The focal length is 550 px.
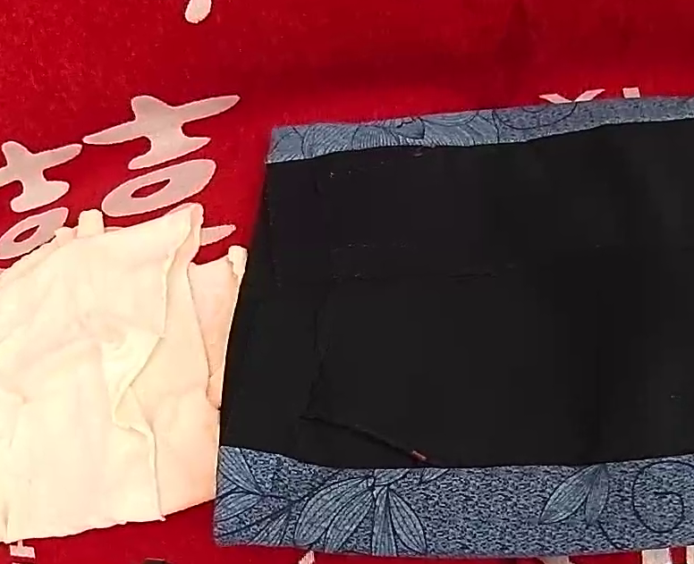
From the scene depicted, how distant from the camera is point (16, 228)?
61.6 centimetres

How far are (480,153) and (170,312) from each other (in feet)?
0.947

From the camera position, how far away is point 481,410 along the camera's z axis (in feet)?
1.079

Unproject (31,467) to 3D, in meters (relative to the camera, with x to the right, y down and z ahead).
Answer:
(-0.273, 0.140, 0.395)

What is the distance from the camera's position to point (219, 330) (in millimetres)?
414

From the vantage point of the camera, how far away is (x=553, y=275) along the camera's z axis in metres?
0.368

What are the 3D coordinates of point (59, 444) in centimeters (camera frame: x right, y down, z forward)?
(-24.0, 11.9, 39.6)

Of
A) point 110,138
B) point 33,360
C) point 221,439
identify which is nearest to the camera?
point 221,439

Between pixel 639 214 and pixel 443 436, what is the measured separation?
22.5 cm

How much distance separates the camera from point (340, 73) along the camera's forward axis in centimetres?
51.5

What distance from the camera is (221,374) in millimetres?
390

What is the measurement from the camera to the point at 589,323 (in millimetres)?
338

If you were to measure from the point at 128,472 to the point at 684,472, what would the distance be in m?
0.378

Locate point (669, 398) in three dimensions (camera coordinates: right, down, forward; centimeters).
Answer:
(19.8, 6.4, 29.3)

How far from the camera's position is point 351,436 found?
0.338 m

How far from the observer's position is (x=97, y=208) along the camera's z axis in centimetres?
56.5

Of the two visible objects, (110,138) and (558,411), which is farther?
(110,138)

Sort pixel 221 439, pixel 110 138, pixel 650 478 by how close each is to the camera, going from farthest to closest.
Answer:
1. pixel 110 138
2. pixel 221 439
3. pixel 650 478

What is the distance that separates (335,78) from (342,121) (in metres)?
0.045

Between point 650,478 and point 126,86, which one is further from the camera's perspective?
point 126,86

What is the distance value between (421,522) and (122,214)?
0.425 m

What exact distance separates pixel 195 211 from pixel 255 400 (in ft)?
0.719

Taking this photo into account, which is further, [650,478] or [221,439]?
[221,439]
